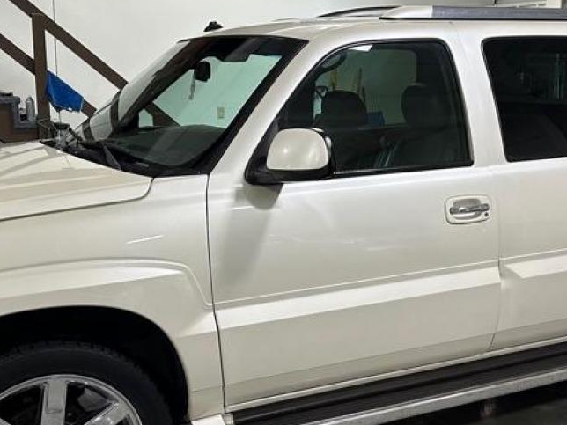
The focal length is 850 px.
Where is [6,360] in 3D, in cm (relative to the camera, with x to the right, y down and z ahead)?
(-81, 44, 257)

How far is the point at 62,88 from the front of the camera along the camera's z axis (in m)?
7.83

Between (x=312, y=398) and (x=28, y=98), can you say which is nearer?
(x=312, y=398)

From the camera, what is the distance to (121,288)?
261 cm

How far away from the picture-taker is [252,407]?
2.98 meters

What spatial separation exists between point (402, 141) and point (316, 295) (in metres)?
0.66

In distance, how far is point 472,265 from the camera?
3148mm

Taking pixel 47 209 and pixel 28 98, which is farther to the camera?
pixel 28 98

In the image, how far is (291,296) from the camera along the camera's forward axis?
286 cm

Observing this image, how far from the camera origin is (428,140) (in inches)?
123

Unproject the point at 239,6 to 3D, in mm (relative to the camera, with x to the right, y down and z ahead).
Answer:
(-481, -2290, 9564)

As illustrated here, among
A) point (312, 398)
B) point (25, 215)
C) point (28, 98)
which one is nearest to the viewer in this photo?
point (25, 215)

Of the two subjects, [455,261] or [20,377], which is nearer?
[20,377]

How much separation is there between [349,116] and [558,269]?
3.50 feet

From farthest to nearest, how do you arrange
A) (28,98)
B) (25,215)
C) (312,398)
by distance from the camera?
(28,98) > (312,398) > (25,215)

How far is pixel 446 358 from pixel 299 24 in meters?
1.44

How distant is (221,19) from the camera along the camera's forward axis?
375 inches

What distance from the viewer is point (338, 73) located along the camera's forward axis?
10.0 ft

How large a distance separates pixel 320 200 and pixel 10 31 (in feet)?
21.9

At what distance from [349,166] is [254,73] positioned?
0.49 metres

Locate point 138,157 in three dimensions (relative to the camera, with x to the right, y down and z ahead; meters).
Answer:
(-0.50, -0.19, 3.02)

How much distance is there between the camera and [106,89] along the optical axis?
359 inches

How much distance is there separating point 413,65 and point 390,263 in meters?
0.77
